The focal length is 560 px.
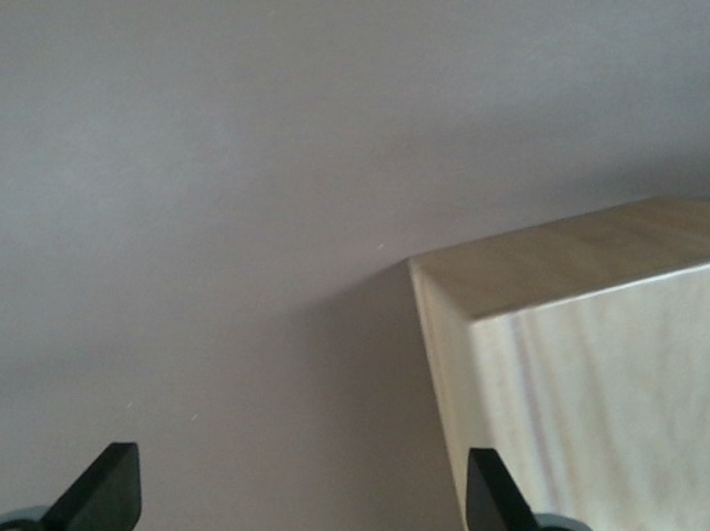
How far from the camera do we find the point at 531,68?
0.527 meters

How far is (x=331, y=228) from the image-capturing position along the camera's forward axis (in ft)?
1.775

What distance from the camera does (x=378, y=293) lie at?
1.829ft

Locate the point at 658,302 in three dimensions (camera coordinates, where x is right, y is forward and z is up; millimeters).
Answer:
(191, 354, -23)

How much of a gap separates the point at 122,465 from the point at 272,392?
17.39 inches

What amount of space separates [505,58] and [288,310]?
1.040 ft

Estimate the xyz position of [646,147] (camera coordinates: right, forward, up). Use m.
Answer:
(0.285, 0.551, 0.116)

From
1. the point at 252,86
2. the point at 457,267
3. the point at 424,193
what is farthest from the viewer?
the point at 424,193

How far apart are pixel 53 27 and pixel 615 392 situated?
54.0 cm

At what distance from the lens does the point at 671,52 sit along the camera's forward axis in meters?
0.535

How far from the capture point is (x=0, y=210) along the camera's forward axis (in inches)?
20.11

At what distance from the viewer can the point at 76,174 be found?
1.675 ft

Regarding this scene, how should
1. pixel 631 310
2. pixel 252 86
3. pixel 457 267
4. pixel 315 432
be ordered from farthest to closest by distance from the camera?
1. pixel 315 432
2. pixel 252 86
3. pixel 457 267
4. pixel 631 310

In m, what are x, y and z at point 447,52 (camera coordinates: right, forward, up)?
(0.085, 0.517, 0.197)

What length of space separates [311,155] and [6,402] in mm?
395

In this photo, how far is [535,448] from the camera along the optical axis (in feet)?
1.204

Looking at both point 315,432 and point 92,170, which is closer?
point 92,170

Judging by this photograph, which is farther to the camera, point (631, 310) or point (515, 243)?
point (515, 243)

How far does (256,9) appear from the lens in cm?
49.6

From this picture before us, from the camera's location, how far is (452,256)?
1.706 feet

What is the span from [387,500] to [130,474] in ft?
1.677

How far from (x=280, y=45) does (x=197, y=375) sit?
33.0cm

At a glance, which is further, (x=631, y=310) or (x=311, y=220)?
(x=311, y=220)
